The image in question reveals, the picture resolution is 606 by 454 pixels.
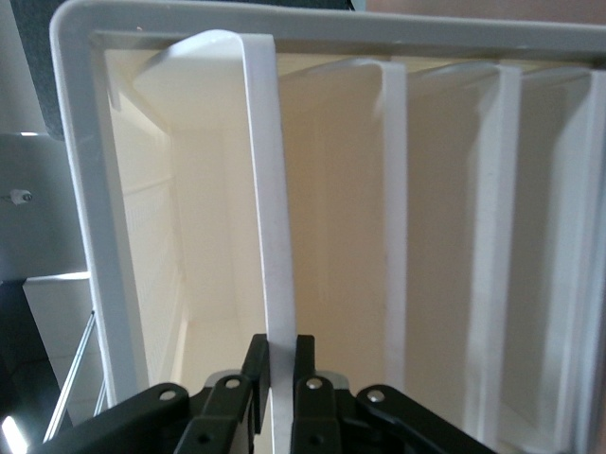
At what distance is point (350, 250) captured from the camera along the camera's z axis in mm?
199

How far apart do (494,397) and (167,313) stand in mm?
239

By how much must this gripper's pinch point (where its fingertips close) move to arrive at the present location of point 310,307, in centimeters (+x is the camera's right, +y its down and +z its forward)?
(1.3, -1.5, 6.0)

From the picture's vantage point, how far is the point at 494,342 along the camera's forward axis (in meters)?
0.214

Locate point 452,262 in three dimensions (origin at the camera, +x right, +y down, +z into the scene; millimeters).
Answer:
(91, 20, 227)

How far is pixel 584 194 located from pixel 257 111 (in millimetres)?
208

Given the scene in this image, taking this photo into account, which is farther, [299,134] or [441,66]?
[299,134]

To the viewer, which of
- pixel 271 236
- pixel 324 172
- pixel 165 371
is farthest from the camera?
pixel 165 371

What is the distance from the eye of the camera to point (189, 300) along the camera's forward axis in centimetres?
46.6

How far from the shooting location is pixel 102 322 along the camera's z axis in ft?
0.500

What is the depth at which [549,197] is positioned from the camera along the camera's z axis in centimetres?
23.3

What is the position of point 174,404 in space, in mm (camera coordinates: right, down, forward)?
(-38, 51, 106)

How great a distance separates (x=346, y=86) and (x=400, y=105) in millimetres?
30

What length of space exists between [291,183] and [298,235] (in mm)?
31

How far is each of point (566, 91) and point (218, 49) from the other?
0.200 meters

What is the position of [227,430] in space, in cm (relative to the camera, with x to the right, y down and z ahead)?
(-1.9, 4.8, 8.8)

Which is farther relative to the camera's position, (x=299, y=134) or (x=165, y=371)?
(x=165, y=371)

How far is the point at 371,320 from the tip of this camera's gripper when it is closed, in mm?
58

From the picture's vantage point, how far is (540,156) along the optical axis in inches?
8.85

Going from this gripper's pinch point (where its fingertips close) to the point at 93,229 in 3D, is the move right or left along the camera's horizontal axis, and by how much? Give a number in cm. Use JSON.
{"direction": "left", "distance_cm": 7.4}

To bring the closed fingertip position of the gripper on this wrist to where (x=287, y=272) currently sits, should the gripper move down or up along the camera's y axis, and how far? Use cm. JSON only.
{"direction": "up", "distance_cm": 4.6}

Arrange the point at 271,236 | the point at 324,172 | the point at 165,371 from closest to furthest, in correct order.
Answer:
the point at 271,236 → the point at 324,172 → the point at 165,371

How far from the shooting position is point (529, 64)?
0.644ft

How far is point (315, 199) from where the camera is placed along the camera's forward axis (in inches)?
8.25

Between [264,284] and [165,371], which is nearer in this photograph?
[264,284]

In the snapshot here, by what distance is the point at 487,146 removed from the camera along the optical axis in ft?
0.665

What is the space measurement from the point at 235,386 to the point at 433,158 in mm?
167
